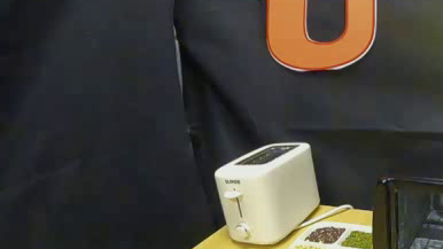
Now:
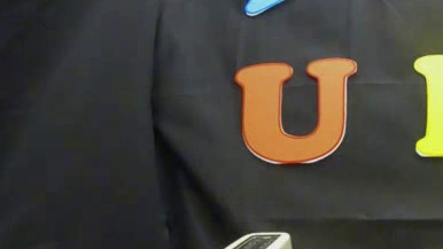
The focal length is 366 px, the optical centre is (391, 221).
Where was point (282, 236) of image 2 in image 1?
[300, 147]
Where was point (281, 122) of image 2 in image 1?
[307, 28]
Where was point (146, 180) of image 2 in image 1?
[168, 98]
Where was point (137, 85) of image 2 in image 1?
[157, 7]
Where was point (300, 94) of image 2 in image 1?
[326, 0]
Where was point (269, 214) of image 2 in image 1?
[292, 123]
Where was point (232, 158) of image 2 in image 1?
[256, 68]
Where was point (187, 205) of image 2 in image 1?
[215, 119]
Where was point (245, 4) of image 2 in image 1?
out of view
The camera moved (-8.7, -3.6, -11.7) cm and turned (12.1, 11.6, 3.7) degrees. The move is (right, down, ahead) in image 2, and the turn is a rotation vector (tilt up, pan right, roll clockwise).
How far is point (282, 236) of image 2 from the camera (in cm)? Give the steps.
Match in image 1: (300, 147)
Lens distortion: too large to triangulate
Estimated depth ~ 79.1 cm
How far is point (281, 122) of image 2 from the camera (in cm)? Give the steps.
Match in image 1: (307, 28)
Lens distortion: too large to triangulate
Estimated depth ~ 84.9 cm
